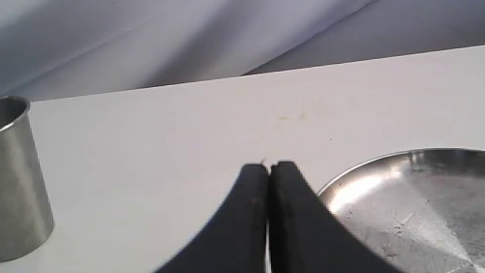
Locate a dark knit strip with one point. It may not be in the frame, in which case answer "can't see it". can't see it
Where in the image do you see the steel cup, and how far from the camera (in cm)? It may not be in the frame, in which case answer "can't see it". 0,174, 36.0 cm
